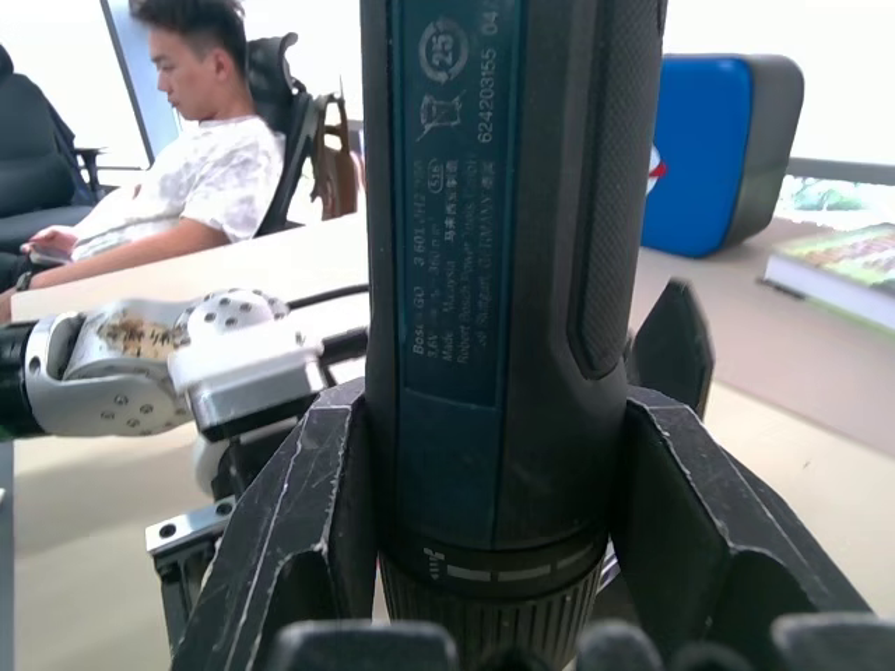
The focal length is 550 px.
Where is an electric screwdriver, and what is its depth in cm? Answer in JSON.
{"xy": [505, 201], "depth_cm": 6.0}
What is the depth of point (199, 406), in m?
0.16
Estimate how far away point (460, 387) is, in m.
0.07
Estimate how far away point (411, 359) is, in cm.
6.8
